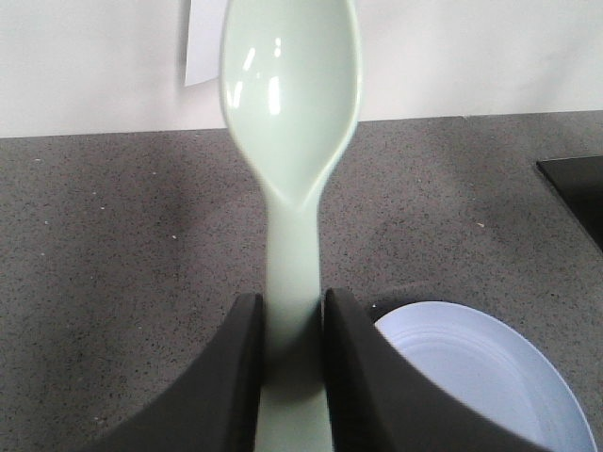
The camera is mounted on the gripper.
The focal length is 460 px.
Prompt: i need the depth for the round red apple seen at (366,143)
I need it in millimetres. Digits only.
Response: no round red apple in this image

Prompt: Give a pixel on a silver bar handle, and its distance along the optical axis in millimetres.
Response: no silver bar handle visible

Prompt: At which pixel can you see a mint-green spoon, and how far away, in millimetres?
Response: (293,113), 141 mm

